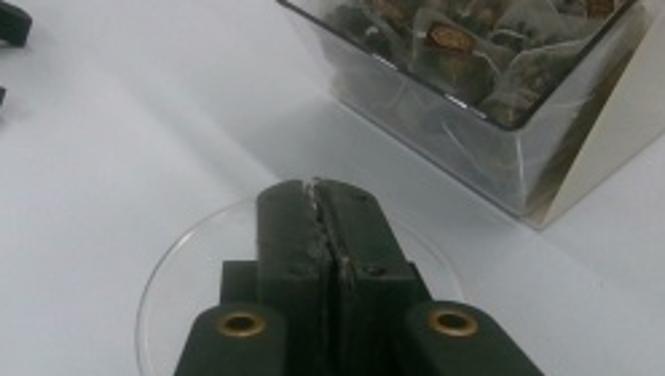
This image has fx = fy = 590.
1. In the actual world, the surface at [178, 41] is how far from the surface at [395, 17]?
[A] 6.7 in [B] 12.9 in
[A] 6.7 in
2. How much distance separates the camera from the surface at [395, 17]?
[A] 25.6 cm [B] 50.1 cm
[A] 25.6 cm
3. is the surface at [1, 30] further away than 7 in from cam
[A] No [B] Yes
[B] Yes
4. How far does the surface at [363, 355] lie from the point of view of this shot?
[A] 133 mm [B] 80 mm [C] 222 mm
[B] 80 mm
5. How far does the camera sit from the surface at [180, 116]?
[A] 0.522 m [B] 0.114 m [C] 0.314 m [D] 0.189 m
[C] 0.314 m
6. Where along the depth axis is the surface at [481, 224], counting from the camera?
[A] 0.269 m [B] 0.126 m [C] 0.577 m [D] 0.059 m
[A] 0.269 m
